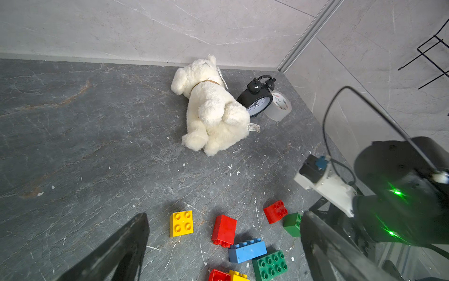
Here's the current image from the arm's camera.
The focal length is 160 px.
Estimate how much forward motion is left before the fingertips draw even with the black alarm clock. (Unit: metres) Leave out the unit. -> 0.359
What lateral offset do the fingertips have to make up to be aligned with the black alarm clock (metres)? -> right by 0.084
how much do we translate the arm in the plane at right angles to the fingers to target the green brick at pixel 269,264
(Unit: metres) -> right by 0.084, down by 0.249
Moving forward 0.07 m along where it's aimed, does the hand stay short of the yellow brick at pixel 181,219? Write 1 for yes and 0 for no. -> 1
Would the hand remain short of the plush toy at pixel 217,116 following a 0.3 m forward move along its axis? Write 1 for yes and 0 for no. -> 0
How far must the end effector move forward until its tips are level with the green brick at pixel 269,264 (metres)? Leave out the unit. -> 0.097
Is the plush toy to the gripper's left or to its right? -> left
